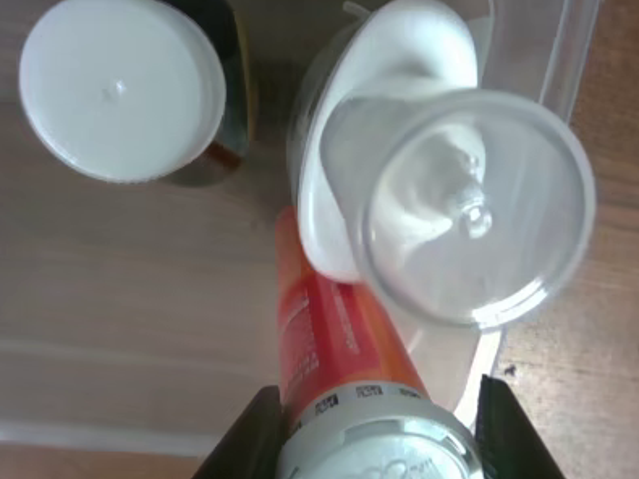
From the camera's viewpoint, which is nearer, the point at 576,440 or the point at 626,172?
the point at 626,172

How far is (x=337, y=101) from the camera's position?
0.102 m

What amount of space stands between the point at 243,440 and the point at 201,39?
0.205 feet

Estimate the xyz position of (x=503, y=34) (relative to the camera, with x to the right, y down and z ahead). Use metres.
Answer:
(0.071, -0.079, 0.195)

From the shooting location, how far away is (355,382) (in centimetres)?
8.4

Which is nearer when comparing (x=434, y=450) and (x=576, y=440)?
(x=434, y=450)

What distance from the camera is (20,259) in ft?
0.689

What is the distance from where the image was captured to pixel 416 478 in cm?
7.5

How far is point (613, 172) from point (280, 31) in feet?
0.489

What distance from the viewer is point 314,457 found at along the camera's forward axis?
75 mm

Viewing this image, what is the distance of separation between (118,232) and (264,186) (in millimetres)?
59

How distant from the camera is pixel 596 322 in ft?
0.773

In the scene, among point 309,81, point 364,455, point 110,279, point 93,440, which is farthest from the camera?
point 93,440

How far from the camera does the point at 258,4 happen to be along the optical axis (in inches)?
7.37

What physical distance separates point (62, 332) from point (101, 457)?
0.062m

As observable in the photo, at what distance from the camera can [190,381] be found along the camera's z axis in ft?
0.756

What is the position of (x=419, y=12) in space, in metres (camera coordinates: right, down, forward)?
(0.020, -0.044, 0.099)

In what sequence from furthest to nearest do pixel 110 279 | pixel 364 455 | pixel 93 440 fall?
pixel 93 440, pixel 110 279, pixel 364 455

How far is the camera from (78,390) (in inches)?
8.99

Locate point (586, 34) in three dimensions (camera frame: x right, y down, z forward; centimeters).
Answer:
(10.5, -8.0, 19.7)

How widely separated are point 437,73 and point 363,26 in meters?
0.017

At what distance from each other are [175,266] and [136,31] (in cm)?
14.2

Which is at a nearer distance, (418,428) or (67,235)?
(418,428)
